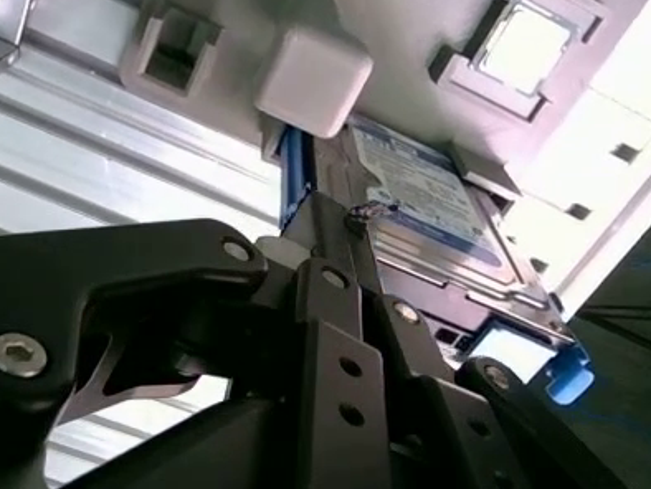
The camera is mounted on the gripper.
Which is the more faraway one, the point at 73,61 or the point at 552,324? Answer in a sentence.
Of the point at 73,61 and the point at 552,324, the one sitting further away is the point at 73,61.
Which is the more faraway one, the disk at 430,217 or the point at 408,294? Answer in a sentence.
Of the disk at 430,217 and the point at 408,294, the one sitting further away is the disk at 430,217.
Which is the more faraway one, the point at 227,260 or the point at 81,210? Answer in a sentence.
Of the point at 227,260 and the point at 81,210, the one sitting further away is the point at 81,210.
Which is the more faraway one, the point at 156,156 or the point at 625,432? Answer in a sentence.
Of the point at 156,156 and the point at 625,432, the one sitting further away is the point at 625,432.
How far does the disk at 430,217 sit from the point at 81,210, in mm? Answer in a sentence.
The point at 81,210 and the disk at 430,217 are 211 mm apart.
